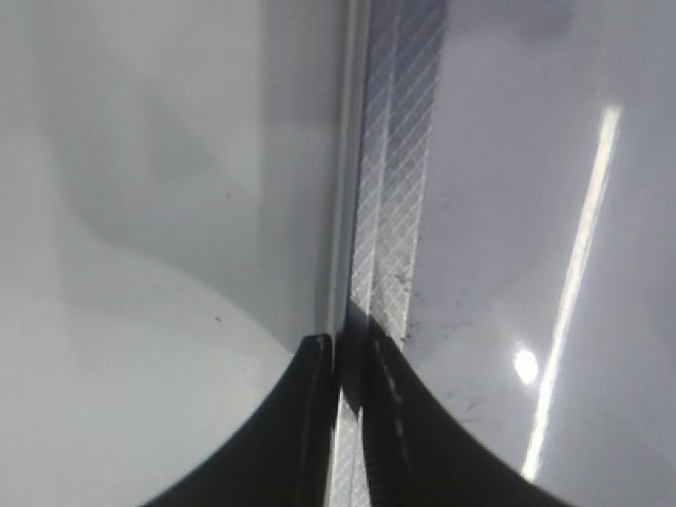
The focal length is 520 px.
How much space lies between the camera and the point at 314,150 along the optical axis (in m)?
0.131

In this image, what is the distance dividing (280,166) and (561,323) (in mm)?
104

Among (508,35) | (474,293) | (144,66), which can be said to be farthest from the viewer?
(474,293)

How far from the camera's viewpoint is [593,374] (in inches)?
6.97

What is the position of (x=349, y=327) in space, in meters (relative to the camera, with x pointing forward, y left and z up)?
(0.136, -0.003, -0.024)

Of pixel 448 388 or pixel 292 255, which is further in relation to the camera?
pixel 448 388

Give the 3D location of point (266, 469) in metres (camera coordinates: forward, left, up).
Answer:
(0.068, 0.009, -0.031)

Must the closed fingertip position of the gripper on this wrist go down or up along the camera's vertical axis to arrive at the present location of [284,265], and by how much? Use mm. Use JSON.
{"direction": "up", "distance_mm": 27}

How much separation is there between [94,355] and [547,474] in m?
0.157

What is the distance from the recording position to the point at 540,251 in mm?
155

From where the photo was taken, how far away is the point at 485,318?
15.7 centimetres

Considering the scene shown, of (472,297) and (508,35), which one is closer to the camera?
(508,35)

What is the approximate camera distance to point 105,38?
4.14 inches

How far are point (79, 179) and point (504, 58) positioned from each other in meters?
0.104

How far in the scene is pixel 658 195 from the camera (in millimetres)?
159

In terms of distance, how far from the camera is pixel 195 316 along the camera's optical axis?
13.1 centimetres

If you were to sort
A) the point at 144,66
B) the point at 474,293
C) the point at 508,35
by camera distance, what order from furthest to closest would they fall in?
the point at 474,293, the point at 508,35, the point at 144,66

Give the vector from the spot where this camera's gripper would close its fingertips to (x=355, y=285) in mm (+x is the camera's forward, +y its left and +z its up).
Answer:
(16, -2, 22)

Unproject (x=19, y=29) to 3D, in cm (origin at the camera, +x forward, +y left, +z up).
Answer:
(10.0, 6.1, 4.0)

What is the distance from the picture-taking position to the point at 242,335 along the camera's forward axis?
13.7cm

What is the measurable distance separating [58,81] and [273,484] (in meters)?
0.088

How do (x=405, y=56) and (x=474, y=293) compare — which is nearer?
(x=405, y=56)

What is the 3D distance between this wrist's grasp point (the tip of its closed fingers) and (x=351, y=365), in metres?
0.016

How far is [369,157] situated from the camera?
0.420 ft

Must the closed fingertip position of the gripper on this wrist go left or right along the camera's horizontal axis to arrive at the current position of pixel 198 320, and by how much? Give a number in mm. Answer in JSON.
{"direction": "left", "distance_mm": 38}

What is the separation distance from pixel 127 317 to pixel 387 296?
65 mm

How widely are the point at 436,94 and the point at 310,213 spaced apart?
0.044 meters
